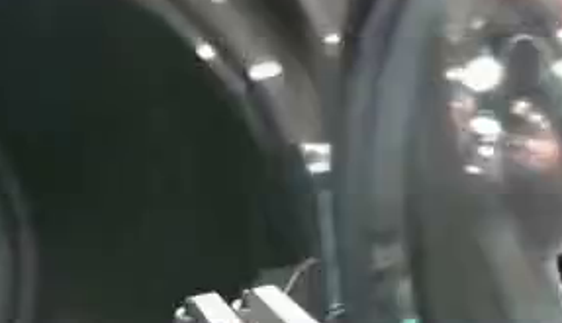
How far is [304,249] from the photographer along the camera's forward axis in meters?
0.53

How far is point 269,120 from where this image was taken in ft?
1.67

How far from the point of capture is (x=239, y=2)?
0.50 m

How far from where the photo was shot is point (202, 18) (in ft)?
1.56

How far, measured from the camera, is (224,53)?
19.20 inches

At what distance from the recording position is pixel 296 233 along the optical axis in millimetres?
531
